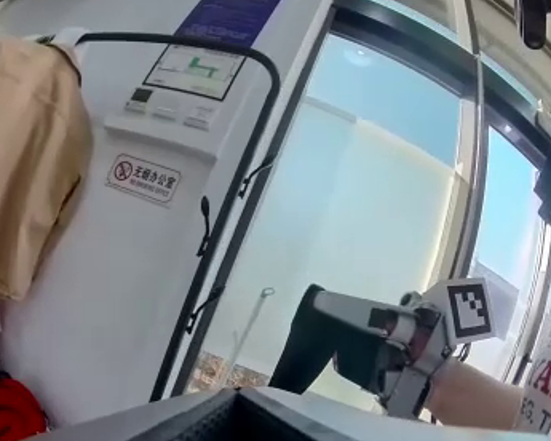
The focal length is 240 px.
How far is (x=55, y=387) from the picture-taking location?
0.514m

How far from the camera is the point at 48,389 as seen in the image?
506 mm

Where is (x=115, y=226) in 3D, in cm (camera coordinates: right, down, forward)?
(-50.2, 0.0, 66.9)

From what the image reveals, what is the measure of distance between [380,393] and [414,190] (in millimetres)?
1145

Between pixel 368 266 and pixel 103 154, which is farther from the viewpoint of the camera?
pixel 368 266

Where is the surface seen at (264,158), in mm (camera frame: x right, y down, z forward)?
(-41, -245, 971)

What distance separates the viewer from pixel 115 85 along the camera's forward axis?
0.730 metres

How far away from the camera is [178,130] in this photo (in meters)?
0.701

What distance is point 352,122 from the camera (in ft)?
3.895

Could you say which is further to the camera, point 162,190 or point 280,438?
point 162,190

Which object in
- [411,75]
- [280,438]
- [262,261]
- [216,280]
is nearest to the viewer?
[280,438]

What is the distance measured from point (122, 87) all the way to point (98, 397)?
1102 millimetres

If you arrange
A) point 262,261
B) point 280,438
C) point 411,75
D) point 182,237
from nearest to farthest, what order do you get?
point 280,438 → point 182,237 → point 262,261 → point 411,75

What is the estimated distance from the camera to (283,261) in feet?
3.346

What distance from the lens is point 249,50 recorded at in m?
0.561

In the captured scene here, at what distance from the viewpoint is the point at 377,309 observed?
0.721 feet

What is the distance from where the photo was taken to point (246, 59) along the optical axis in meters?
0.776

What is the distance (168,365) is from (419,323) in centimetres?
44.2

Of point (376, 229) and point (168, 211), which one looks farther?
point (376, 229)

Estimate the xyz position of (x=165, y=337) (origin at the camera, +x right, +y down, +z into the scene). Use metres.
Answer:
(-0.315, 0.334, 0.590)

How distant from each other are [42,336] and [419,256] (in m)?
1.629

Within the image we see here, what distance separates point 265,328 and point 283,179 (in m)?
0.655

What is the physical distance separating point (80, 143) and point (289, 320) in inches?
41.24
